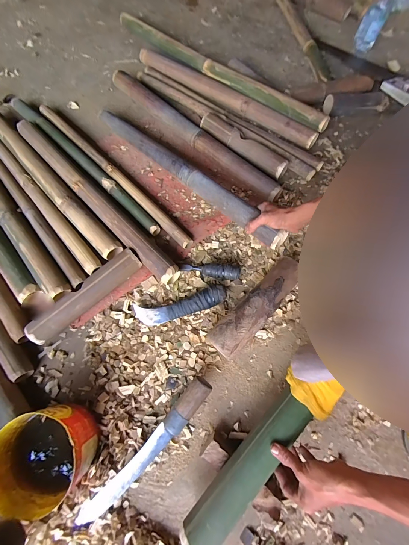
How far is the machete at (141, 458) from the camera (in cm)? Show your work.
Endpoints: (207, 382), (80, 526)
Actual size ≈ 36.4 cm
Size in the image = √((207 - 80)² + (526 - 382)²) = 192 px
Focal length ≈ 240 px
Depth = focal length × actual size / size in the image = 240 × 36.4 / 192 = 45.5 cm
